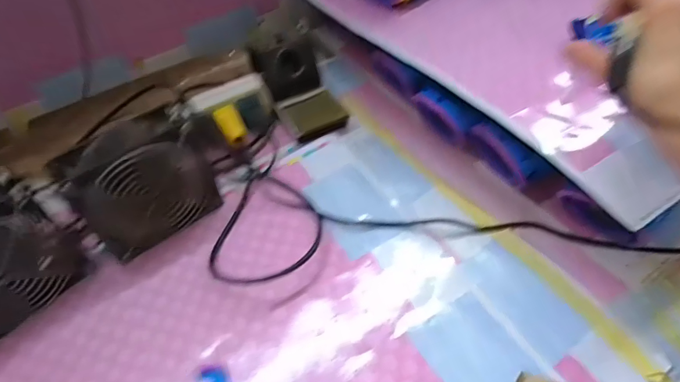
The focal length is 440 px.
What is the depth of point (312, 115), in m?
0.54
